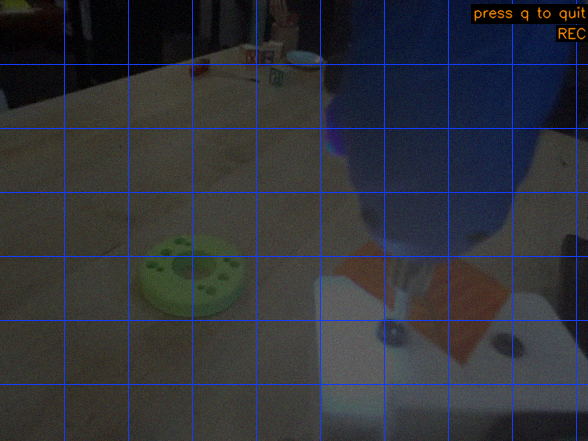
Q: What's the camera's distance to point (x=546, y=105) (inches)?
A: Maybe 3.4in.
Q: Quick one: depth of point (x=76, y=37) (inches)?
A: Point (x=76, y=37) sits about 100.2in away.
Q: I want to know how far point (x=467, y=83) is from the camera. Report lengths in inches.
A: About 3.1in.
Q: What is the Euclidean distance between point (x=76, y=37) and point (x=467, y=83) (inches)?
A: It's about 116.3in.
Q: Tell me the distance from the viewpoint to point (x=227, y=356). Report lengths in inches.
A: Approximately 13.1in.
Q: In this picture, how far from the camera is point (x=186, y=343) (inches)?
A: 13.3in.
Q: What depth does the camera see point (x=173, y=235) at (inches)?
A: Its depth is about 17.3in.
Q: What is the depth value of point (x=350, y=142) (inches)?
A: The camera is 3.8in from point (x=350, y=142).
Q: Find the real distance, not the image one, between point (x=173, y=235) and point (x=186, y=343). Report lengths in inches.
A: About 5.3in, straight-line.
